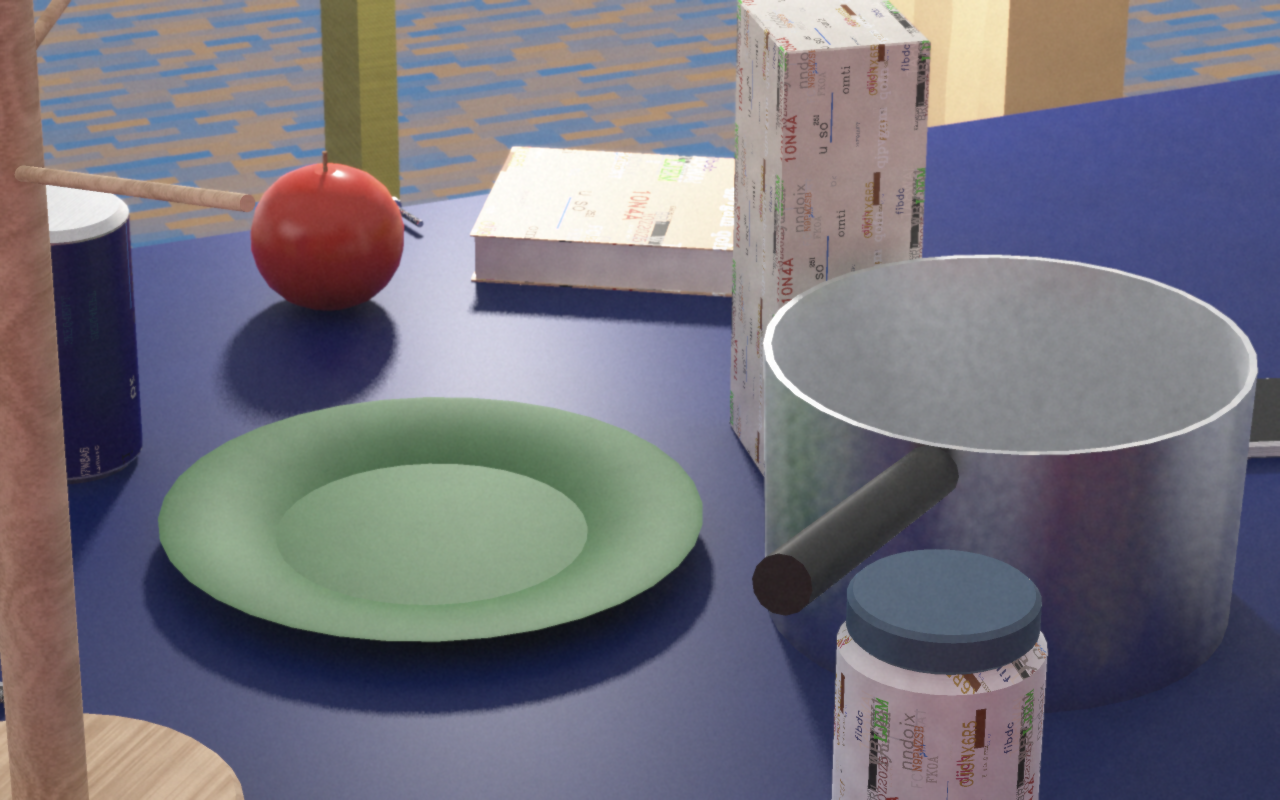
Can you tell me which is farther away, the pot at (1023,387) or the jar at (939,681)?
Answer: The pot lies farther out.
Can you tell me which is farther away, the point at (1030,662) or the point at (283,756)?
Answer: The point at (283,756) lies farther out.
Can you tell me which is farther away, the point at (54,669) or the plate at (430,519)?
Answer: The plate at (430,519) lies farther out.
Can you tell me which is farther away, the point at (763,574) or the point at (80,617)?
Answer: The point at (80,617) lies farther out.
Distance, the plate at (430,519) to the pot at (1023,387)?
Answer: About 27 centimetres, straight-line.
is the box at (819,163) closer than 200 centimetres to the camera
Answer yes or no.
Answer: yes
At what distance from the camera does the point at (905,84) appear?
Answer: Depth: 149 centimetres.
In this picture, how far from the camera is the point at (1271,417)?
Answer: 162 centimetres.
